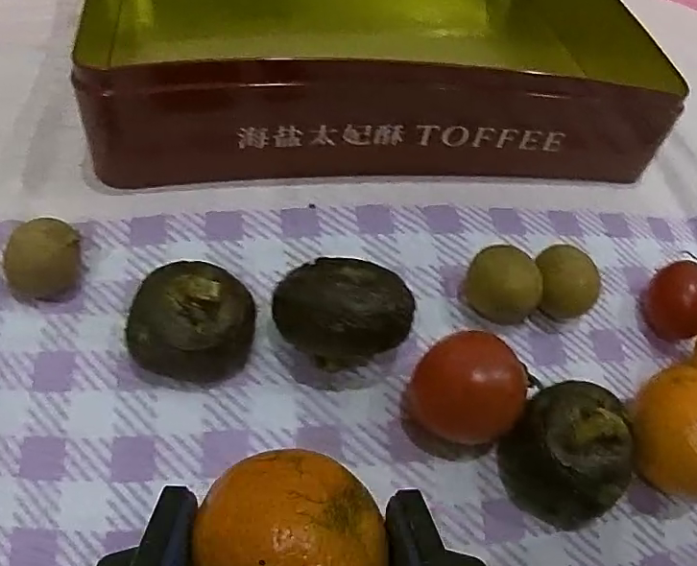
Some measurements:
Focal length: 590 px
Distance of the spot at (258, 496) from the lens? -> About 9.5 cm
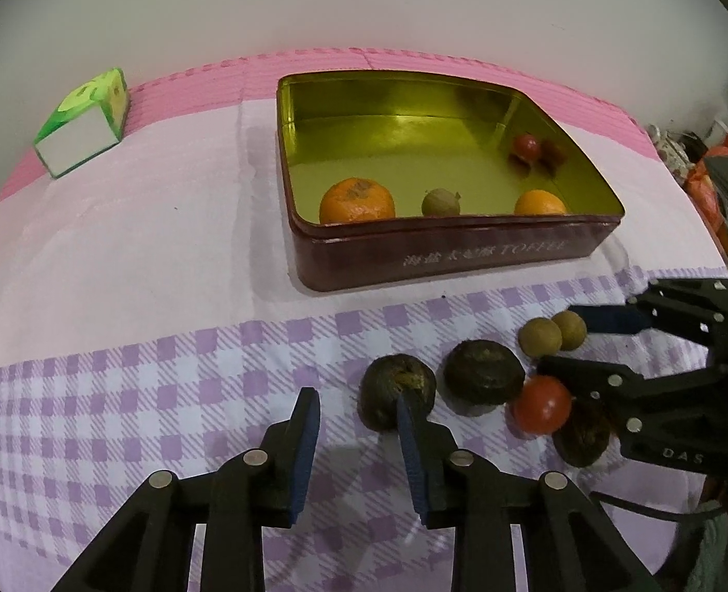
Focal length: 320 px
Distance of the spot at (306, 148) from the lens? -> About 22.8 cm
